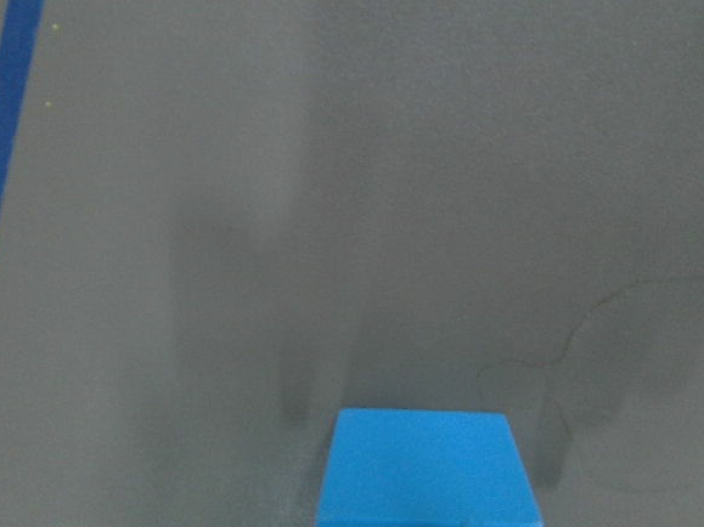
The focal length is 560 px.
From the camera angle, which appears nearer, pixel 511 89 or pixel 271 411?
pixel 511 89

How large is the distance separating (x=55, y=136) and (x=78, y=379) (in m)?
0.074

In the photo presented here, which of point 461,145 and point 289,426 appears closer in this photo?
point 461,145

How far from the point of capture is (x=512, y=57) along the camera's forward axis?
0.145 metres

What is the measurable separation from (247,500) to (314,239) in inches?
3.43

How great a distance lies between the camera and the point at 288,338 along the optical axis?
0.168 m

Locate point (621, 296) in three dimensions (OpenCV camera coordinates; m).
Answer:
(0.076, 0.009, 0.157)

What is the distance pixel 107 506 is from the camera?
0.183 metres

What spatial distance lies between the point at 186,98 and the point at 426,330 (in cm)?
9.4

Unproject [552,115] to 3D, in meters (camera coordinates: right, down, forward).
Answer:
(0.053, -0.039, 0.148)

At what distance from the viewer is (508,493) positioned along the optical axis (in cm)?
12.5

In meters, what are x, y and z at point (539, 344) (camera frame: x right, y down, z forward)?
(0.054, 0.023, 0.162)

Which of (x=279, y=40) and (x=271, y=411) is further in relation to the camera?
(x=271, y=411)

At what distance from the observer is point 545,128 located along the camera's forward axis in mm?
149

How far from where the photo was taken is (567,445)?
0.168m

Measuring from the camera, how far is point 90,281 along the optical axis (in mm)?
169

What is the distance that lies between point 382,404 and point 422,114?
0.086m

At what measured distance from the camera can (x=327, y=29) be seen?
0.148 metres

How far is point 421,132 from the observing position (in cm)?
15.2

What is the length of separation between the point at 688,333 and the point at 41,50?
0.650ft
